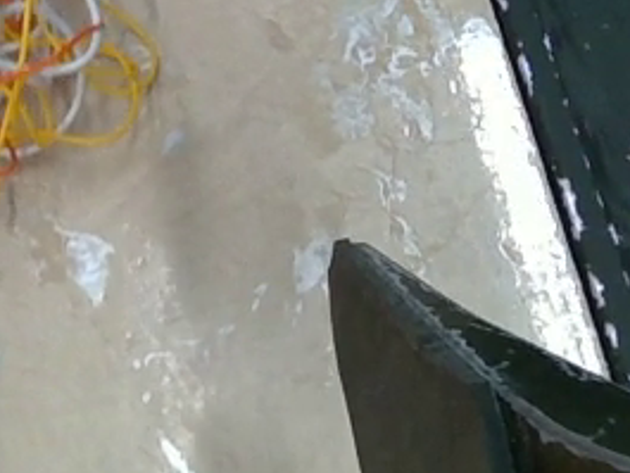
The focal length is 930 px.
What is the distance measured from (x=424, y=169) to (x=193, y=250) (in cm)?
7.4

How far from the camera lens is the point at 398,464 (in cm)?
12.1

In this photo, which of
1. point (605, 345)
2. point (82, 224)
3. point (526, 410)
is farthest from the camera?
point (82, 224)

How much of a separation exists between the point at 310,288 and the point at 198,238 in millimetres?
38

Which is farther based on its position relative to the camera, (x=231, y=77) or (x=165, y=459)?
(x=231, y=77)

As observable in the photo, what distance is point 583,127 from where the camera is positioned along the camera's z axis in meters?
0.286

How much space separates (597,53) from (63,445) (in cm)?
19.8

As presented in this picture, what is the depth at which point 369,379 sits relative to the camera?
0.438ft

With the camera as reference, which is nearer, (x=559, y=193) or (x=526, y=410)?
(x=526, y=410)

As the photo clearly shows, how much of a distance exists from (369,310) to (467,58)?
7.18 inches

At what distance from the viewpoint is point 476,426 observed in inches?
3.67

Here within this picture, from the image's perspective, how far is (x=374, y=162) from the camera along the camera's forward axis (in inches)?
11.46

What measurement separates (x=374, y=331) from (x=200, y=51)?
7.76 inches

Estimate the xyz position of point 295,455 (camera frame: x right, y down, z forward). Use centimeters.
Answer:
(-0.6, 6.0, 27.0)

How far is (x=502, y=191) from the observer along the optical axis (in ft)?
0.937

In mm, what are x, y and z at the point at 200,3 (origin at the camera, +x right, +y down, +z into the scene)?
(-39, -80, 311)

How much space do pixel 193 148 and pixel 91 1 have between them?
0.225 ft

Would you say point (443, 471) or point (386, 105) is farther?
point (386, 105)

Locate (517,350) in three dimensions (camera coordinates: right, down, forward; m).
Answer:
(0.021, 0.012, 0.107)

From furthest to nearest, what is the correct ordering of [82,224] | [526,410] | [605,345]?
1. [82,224]
2. [605,345]
3. [526,410]

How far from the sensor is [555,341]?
0.273m

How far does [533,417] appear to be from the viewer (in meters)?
0.088

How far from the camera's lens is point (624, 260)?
275 mm
